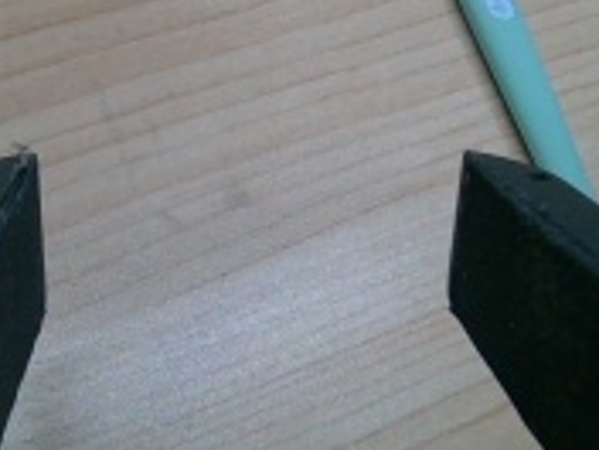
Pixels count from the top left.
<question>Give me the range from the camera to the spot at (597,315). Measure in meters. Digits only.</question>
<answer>0.079</answer>
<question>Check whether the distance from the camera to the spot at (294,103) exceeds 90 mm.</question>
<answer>Yes.</answer>
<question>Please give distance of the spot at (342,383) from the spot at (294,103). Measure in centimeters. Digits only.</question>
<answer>6.8</answer>
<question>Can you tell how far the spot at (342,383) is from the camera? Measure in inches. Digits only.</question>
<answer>6.1</answer>
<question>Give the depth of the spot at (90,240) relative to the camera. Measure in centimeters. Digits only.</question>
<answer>15.5</answer>
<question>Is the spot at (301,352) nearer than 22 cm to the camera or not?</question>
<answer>Yes.</answer>
